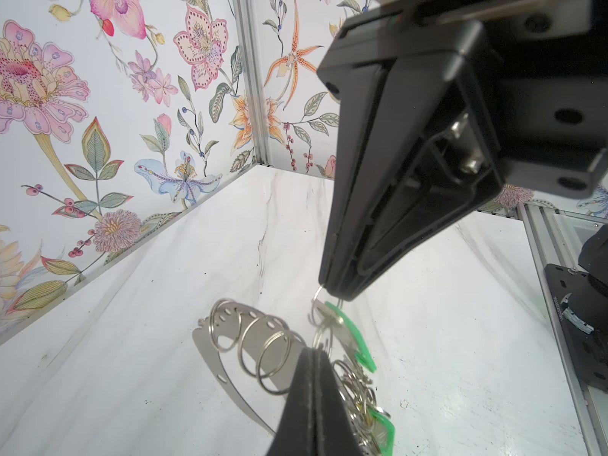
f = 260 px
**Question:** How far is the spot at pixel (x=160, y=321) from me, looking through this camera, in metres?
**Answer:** The spot at pixel (x=160, y=321) sits 0.401 metres from the camera.

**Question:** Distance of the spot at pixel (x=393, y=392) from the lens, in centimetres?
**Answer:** Relative to the camera, the spot at pixel (x=393, y=392) sits at a depth of 30.8 centimetres.

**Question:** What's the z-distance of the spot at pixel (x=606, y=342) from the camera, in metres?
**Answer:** The spot at pixel (x=606, y=342) lies at roughly 0.322 metres from the camera.

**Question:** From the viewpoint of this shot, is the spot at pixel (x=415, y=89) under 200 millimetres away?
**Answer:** yes

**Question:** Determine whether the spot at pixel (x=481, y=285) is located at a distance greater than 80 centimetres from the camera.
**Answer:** no

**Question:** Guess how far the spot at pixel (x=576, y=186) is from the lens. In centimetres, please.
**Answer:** The camera sees the spot at pixel (x=576, y=186) at a depth of 8.2 centimetres.

